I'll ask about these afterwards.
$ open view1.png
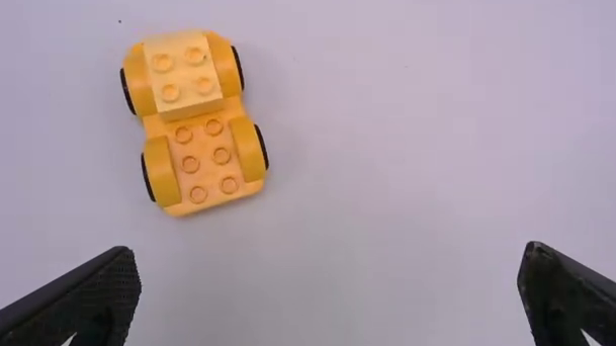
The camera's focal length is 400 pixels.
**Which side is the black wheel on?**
Left

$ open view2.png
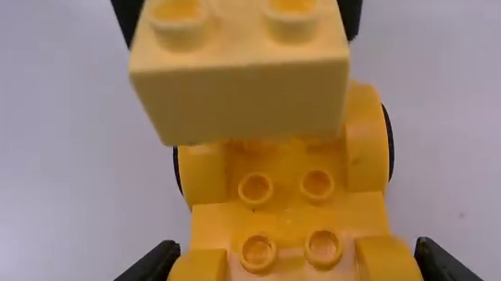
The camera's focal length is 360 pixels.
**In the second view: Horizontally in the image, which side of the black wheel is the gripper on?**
Left

